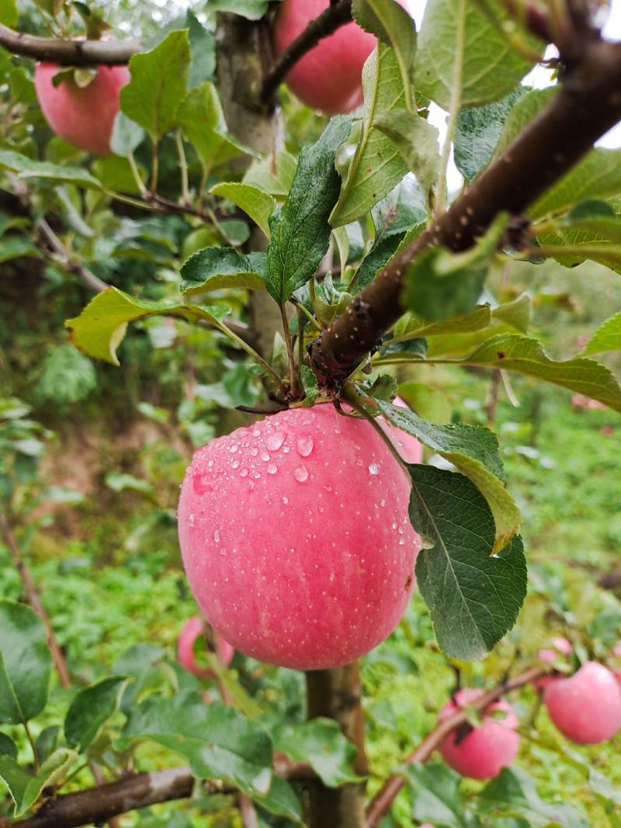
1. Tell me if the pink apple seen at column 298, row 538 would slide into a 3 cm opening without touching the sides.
no
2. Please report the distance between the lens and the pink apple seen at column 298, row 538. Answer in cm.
24 cm
